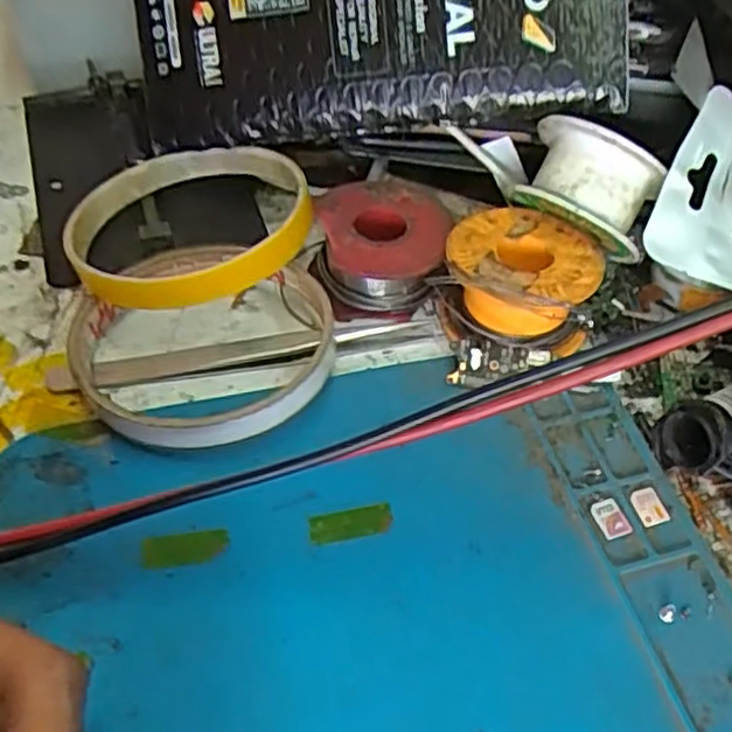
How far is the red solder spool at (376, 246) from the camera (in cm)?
28.1
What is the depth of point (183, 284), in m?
0.26
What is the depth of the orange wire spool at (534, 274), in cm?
27.3
